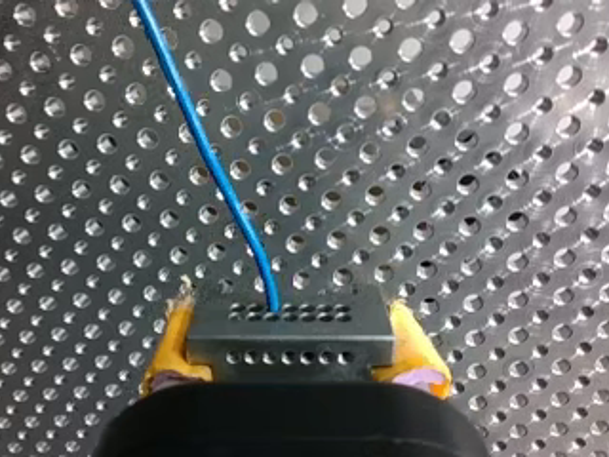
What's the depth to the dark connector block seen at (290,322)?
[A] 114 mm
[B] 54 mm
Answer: [A]
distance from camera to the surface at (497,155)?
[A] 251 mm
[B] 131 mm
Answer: [A]
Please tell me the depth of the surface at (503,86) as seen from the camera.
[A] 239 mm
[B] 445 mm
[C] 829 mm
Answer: [A]
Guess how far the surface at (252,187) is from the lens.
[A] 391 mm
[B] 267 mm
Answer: [B]
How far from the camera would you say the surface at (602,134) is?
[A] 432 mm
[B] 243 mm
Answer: [B]
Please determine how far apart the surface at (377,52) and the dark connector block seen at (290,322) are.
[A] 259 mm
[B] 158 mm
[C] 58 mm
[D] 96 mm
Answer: [B]
